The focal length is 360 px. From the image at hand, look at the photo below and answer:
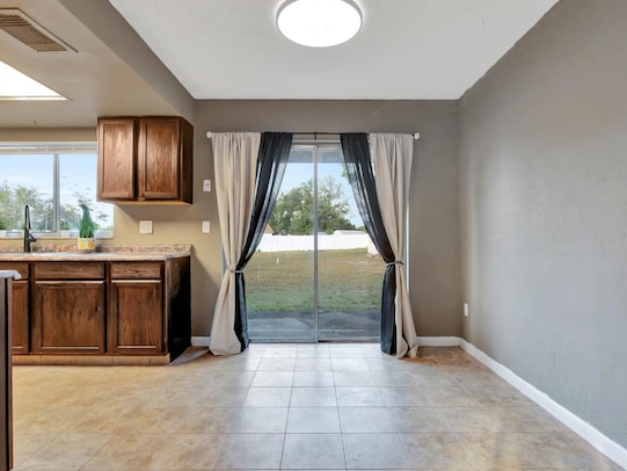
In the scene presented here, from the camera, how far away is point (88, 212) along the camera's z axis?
12.2 feet

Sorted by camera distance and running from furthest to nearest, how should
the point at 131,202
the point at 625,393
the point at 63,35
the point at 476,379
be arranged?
1. the point at 131,202
2. the point at 476,379
3. the point at 63,35
4. the point at 625,393

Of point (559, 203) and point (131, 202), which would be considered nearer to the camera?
point (559, 203)

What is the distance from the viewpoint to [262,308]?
12.4 ft

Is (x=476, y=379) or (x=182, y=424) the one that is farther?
(x=476, y=379)

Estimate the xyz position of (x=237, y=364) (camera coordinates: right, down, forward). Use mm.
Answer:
(-656, 1113, 3139)

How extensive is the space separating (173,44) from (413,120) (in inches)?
89.2

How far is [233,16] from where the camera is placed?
90.1 inches

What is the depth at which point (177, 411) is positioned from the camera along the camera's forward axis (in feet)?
7.58

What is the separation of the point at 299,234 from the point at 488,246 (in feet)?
5.81

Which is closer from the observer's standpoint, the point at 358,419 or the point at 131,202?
the point at 358,419

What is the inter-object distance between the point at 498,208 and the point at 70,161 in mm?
4148

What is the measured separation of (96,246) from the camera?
370cm

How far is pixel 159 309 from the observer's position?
123 inches

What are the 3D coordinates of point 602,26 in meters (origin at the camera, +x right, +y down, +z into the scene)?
(1.46, -1.06, 1.83)

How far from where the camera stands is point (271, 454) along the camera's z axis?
1851mm

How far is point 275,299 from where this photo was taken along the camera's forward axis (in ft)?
12.4

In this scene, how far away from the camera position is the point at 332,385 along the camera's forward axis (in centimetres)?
267

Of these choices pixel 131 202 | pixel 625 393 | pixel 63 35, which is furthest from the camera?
pixel 131 202

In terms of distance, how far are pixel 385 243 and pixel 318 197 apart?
83 cm

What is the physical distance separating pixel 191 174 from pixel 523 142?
9.48ft

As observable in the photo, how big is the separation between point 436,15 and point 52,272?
3.50 m

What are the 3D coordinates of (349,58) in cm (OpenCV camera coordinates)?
(28, -135, 279)
